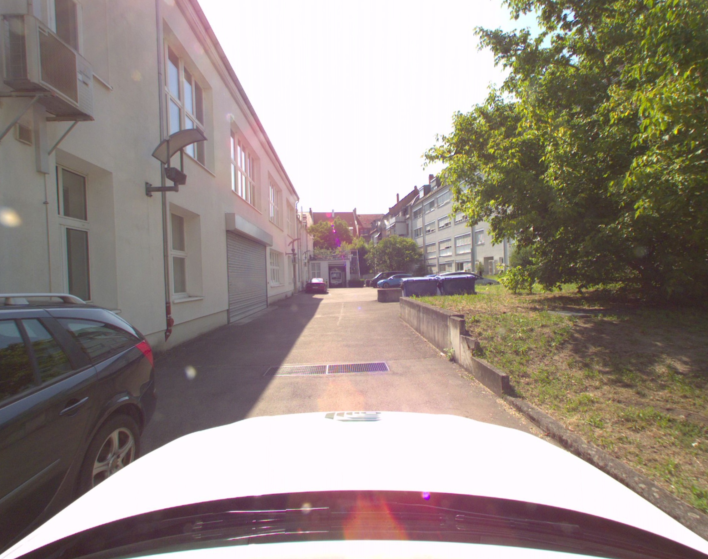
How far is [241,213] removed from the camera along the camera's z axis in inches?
542

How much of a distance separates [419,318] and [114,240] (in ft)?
21.6

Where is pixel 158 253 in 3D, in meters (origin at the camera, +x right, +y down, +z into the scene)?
(-4.01, -0.52, 7.03)

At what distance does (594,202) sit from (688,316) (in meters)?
2.30

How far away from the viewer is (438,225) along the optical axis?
4876 cm

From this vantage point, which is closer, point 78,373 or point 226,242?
point 78,373

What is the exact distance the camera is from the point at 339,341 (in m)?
8.18

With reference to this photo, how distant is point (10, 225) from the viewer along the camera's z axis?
3.87m

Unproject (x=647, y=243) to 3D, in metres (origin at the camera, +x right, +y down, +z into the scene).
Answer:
(5.24, -0.64, 6.31)

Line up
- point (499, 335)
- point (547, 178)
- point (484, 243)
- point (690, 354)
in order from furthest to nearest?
point (484, 243), point (547, 178), point (499, 335), point (690, 354)

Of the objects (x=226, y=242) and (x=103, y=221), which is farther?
(x=226, y=242)

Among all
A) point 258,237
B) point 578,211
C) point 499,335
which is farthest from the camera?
point 258,237

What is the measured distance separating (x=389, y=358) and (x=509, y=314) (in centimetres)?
232

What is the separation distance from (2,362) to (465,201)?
8735mm

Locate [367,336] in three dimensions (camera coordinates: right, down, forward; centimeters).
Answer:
(34, 142, 882)

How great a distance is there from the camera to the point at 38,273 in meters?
4.20

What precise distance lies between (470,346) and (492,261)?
31377 millimetres

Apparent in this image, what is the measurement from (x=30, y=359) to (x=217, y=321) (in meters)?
8.96

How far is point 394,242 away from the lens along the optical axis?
179 ft

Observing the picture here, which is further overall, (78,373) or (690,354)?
(690,354)

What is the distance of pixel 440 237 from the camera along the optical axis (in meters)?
47.9

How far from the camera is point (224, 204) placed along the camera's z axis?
11.7m

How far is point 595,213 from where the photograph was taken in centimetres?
626
